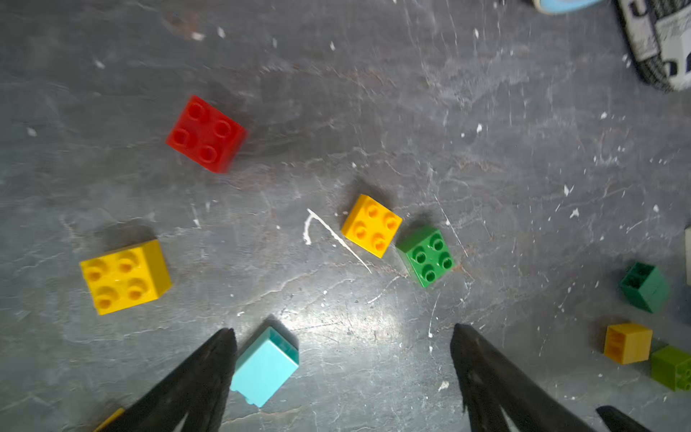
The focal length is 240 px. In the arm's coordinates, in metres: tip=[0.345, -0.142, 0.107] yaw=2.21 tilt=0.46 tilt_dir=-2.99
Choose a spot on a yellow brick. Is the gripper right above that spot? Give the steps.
Yellow brick: pixel (125, 276)
Spot straight below the gripper: (317, 269)
Error right in the image ≈ -0.115 m
Error up in the image ≈ 0.010 m (as if seen from straight overhead; perspective puts the point's pixel below the landing spot)
Image right, in the arm's axes = (cos(yaw), sin(yaw)) = (cos(2.21), sin(2.21)) = (-0.597, 0.803)
Image up, in the arm's axes = (-sin(yaw), cos(yaw)) = (-0.803, -0.597)
Move = error right × image right + error up × image up = -0.115 × (-0.597, 0.803) + 0.010 × (-0.803, -0.597) = (0.061, -0.098) m
New position = tip + move = (0.345, -0.142) + (0.061, -0.098) = (0.406, -0.240) m
Length of the move = √(0.061² + (-0.098)²) = 0.115 m
Lined up (within 0.02 m)? 0.115 ≥ 0.02, so no
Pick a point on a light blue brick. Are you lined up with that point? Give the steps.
Light blue brick: pixel (263, 364)
Spot straight below the gripper: (317, 269)
Error right in the image ≈ -0.040 m
Error up in the image ≈ -0.057 m
Image right, in the arm's axes = (cos(yaw), sin(yaw)) = (cos(2.21), sin(2.21)) = (-0.597, 0.803)
Image up, in the arm's axes = (-sin(yaw), cos(yaw)) = (-0.803, -0.597)
Move = error right × image right + error up × image up = -0.040 × (-0.597, 0.803) + (-0.057) × (-0.803, -0.597) = (0.070, 0.002) m
New position = tip + move = (0.345, -0.142) + (0.070, 0.002) = (0.415, -0.140) m
Length of the move = √(0.070² + 0.002²) = 0.070 m
Lined up (within 0.02 m)? 0.070 ≥ 0.02, so no
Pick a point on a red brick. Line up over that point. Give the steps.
Red brick: pixel (205, 132)
Spot straight below the gripper: (317, 269)
Error right in the image ≈ -0.068 m
Error up in the image ≈ 0.088 m
Image right, in the arm's axes = (cos(yaw), sin(yaw)) = (cos(2.21), sin(2.21)) = (-0.597, 0.803)
Image up, in the arm's axes = (-sin(yaw), cos(yaw)) = (-0.803, -0.597)
Move = error right × image right + error up × image up = -0.068 × (-0.597, 0.803) + 0.088 × (-0.803, -0.597) = (-0.030, -0.107) m
New position = tip + move = (0.345, -0.142) + (-0.030, -0.107) = (0.315, -0.249) m
Length of the move = √((-0.030)² + (-0.107)²) = 0.111 m
Lined up already (within 0.02 m)? 0.111 ≥ 0.02, so no
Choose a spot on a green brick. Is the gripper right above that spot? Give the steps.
Green brick: pixel (425, 256)
Spot straight below the gripper: (317, 269)
Error right in the image ≈ 0.077 m
Error up in the image ≈ 0.011 m
Image right, in the arm's axes = (cos(yaw), sin(yaw)) = (cos(2.21), sin(2.21)) = (-0.597, 0.803)
Image up, in the arm's axes = (-sin(yaw), cos(yaw)) = (-0.803, -0.597)
Move = error right × image right + error up × image up = 0.077 × (-0.597, 0.803) + 0.011 × (-0.803, -0.597) = (-0.055, 0.055) m
New position = tip + move = (0.345, -0.142) + (-0.055, 0.055) = (0.290, -0.087) m
Length of the move = √((-0.055)² + 0.055²) = 0.078 m
Lined up (within 0.02 m)? 0.078 ≥ 0.02, so no
